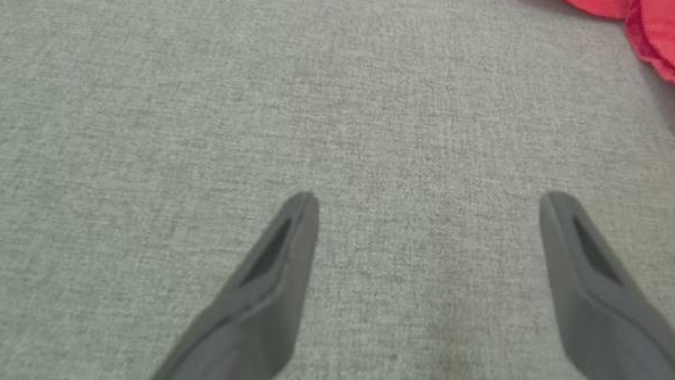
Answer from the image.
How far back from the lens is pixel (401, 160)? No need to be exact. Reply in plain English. 18 cm from the camera.
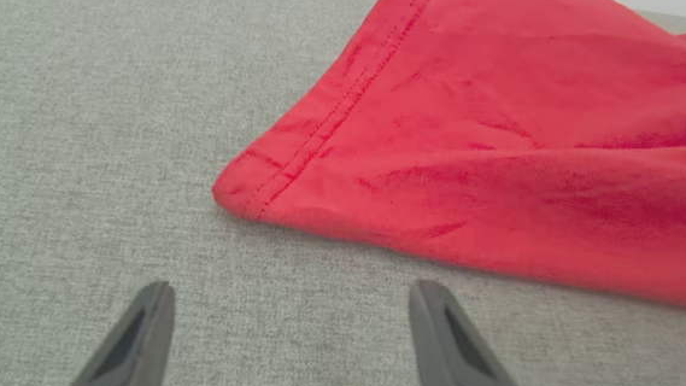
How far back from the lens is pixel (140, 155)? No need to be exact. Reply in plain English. 21 cm from the camera.
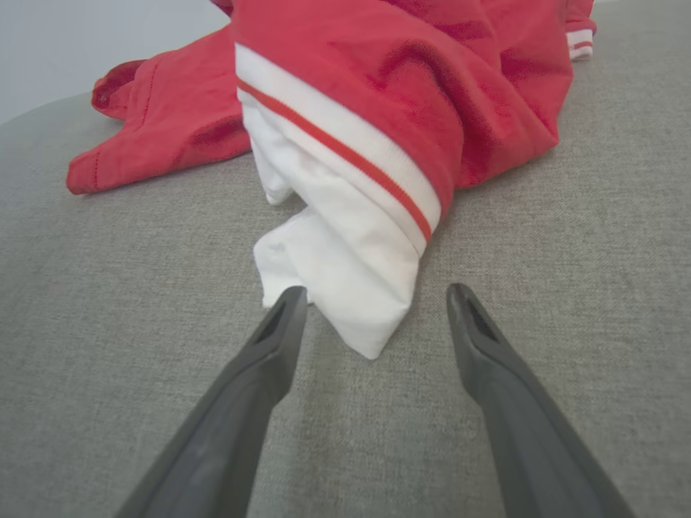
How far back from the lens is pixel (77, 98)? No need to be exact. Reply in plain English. 43 cm from the camera.
